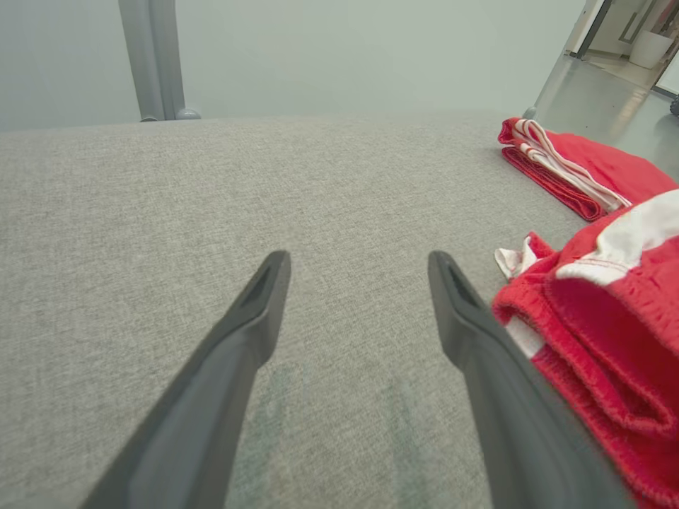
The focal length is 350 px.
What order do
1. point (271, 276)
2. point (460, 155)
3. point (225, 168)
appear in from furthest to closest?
point (460, 155) → point (225, 168) → point (271, 276)

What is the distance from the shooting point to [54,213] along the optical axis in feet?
0.56

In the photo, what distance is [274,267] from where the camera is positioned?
0.10m

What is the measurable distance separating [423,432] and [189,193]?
16.9 cm

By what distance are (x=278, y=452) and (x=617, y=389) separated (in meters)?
0.13

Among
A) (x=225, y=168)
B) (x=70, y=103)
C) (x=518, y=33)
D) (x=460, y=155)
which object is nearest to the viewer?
(x=225, y=168)

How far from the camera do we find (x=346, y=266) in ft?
0.60

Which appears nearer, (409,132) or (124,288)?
(124,288)

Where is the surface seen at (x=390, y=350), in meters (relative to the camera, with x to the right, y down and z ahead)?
(0.022, 0.042, 0.151)

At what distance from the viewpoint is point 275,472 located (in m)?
0.11

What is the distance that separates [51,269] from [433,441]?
170mm

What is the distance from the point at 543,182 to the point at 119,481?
0.33 metres

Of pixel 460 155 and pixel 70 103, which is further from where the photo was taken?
pixel 70 103

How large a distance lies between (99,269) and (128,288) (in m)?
0.02

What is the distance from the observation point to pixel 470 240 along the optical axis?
21.8cm

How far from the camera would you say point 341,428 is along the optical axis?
0.413 ft

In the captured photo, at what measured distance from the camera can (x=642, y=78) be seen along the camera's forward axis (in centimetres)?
334.8

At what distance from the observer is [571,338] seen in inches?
5.57

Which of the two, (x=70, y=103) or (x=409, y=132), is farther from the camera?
(x=70, y=103)

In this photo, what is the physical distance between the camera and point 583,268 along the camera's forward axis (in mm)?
134

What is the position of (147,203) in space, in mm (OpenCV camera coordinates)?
(-102, -27, 187)

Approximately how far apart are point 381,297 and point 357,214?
6.3 centimetres

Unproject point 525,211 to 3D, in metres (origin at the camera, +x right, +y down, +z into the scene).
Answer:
(0.141, -0.032, 0.258)
